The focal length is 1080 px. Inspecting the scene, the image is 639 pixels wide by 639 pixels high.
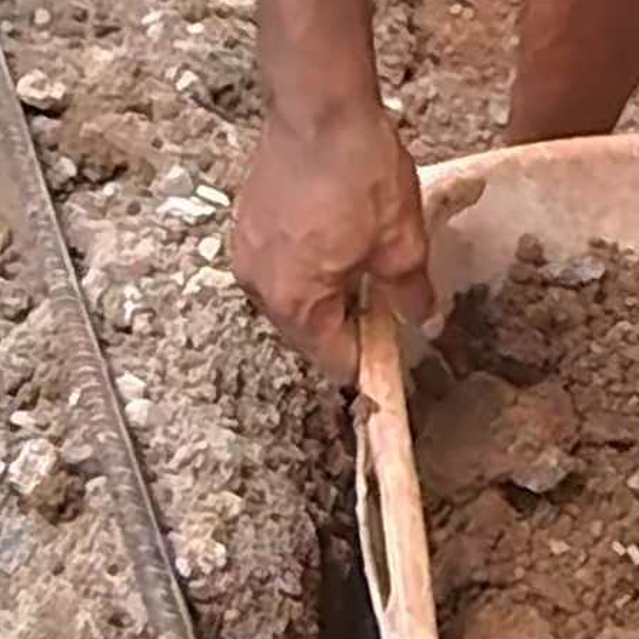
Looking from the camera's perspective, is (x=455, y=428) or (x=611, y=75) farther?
(x=611, y=75)

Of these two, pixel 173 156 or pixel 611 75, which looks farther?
pixel 173 156

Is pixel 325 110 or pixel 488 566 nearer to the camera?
pixel 325 110

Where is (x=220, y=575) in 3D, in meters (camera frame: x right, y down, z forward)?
(-0.048, 0.124, 0.515)

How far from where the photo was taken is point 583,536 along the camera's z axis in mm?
505

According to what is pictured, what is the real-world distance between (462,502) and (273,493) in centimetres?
10.8

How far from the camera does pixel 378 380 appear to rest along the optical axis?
0.463m

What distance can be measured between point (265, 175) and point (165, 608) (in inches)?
7.82

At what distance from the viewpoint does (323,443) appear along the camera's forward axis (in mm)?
686

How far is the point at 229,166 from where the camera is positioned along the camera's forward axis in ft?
2.496

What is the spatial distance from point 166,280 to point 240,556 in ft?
0.658

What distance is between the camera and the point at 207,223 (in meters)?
0.724

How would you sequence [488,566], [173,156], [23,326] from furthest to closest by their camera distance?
[173,156] → [23,326] → [488,566]

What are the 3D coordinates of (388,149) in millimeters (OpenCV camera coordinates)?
(27, -67, 433)

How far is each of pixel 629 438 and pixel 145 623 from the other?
0.839 ft

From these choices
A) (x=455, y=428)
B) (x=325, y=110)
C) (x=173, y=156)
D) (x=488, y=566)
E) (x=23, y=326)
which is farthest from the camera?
(x=173, y=156)

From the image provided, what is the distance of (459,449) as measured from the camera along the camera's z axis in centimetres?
55.4

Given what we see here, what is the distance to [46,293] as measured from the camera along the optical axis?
66.5cm

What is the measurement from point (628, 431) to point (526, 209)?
6.59 inches

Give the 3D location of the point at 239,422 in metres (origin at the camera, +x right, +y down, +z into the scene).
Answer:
(-0.046, 0.059, 0.613)

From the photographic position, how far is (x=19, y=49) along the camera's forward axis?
33.79 inches

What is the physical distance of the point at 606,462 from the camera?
0.539 m

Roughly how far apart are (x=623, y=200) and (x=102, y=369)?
319mm
